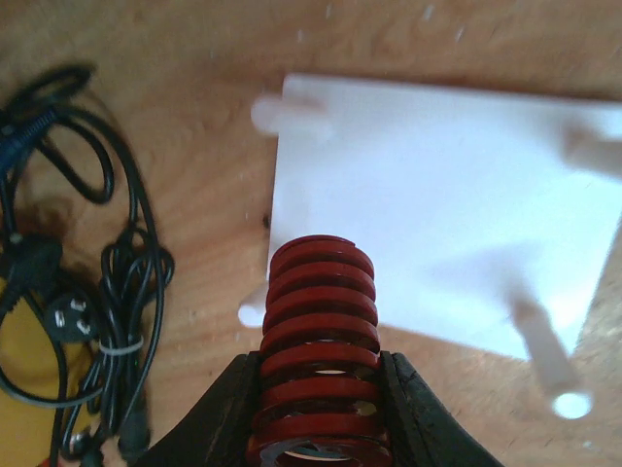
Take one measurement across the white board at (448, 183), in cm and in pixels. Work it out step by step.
True size: about 12.3 cm
Opposite edges: (435, 336), (457, 88)
Size in the image = sqrt((457 - 435)^2 + (336 - 88)^2) = 249 px
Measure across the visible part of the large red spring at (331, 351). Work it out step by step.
True size: about 2.7 cm
Opposite edges: (259, 351), (379, 351)
Size in the image = 379 - 259 = 120 px
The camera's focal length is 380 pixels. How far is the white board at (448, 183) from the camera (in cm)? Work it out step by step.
Distance from the camera = focal length * true size / size in the image = 380 * 12.3 / 249 = 18.8 cm
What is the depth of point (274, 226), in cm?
21.1
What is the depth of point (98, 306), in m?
0.259
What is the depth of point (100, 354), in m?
0.259
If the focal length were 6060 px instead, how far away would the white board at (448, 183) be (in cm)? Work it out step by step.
Distance from the camera = focal length * true size / size in the image = 6060 * 12.3 / 249 = 299.3 cm
